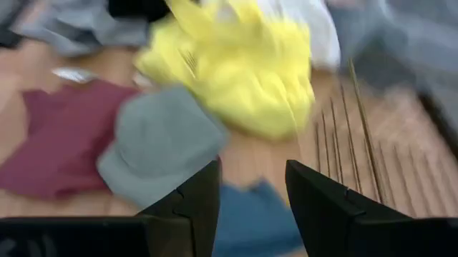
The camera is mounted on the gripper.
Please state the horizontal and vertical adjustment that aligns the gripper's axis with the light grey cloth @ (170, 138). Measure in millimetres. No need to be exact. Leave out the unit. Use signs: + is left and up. 74, -39
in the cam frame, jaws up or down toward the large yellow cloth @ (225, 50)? up
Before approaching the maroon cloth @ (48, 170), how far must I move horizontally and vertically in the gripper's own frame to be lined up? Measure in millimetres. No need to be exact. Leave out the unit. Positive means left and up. 178, -54
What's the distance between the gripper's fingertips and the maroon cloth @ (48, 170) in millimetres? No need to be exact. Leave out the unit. 206
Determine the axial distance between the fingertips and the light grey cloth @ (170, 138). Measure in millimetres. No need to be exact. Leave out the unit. 131
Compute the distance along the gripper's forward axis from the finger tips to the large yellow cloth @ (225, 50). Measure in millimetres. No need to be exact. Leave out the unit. 215
